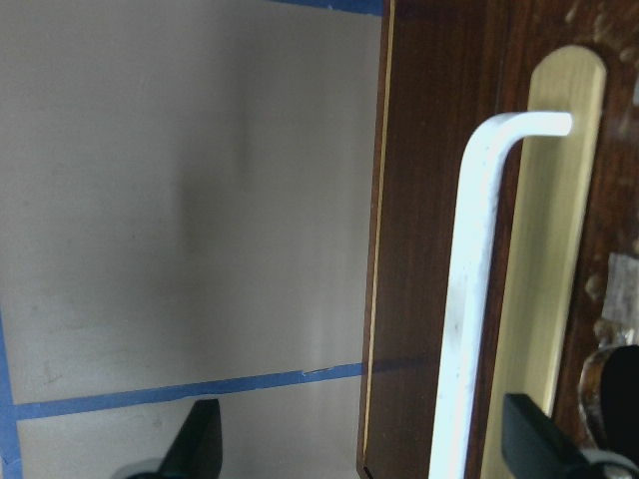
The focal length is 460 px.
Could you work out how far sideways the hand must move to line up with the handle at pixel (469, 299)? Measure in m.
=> 0.038 m to the right.
